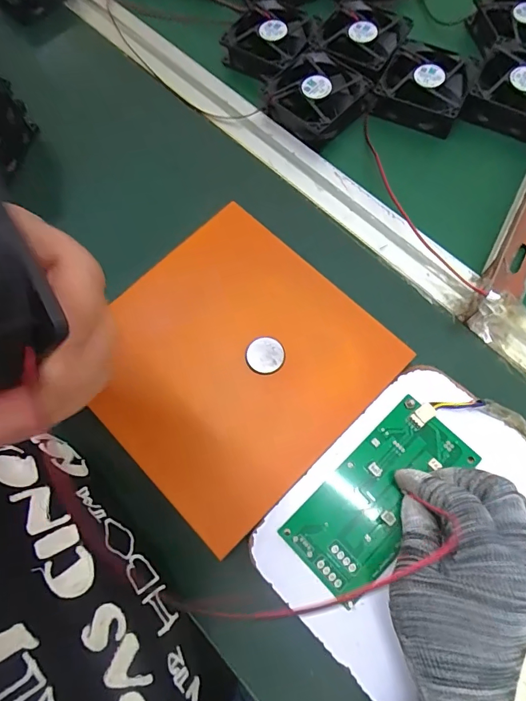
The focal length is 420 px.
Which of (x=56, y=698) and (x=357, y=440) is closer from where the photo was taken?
(x=56, y=698)

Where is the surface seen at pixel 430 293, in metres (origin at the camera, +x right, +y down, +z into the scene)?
(0.139, -0.047, 0.348)

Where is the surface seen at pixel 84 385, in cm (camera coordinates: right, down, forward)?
(-6.0, 1.2, 14.2)

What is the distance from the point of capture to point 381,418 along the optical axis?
0.993ft

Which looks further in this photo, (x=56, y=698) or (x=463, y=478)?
(x=463, y=478)

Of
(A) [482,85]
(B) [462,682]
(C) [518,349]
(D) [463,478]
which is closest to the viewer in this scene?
(B) [462,682]

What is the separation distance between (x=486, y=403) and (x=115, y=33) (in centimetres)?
52.4

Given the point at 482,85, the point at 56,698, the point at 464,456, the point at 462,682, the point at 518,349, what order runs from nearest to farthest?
the point at 56,698, the point at 462,682, the point at 464,456, the point at 518,349, the point at 482,85

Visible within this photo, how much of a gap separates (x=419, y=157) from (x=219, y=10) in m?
0.293

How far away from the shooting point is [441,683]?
0.205 metres

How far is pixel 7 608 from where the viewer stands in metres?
0.197

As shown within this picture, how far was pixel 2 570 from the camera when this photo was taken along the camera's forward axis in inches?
7.98

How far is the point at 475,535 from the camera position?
22.0cm

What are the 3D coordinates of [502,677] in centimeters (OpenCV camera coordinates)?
(11.7, 16.0, 20.2)

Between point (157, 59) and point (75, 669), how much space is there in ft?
1.785

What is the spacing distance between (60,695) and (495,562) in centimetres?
21.1

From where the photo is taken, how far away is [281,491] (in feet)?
0.956

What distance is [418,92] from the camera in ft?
1.323

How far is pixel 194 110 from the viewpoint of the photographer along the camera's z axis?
442mm

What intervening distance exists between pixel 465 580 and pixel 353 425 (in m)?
0.117

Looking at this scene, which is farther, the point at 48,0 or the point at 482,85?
the point at 48,0

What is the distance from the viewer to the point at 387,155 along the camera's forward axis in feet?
1.396

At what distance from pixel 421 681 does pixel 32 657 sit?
0.189 metres
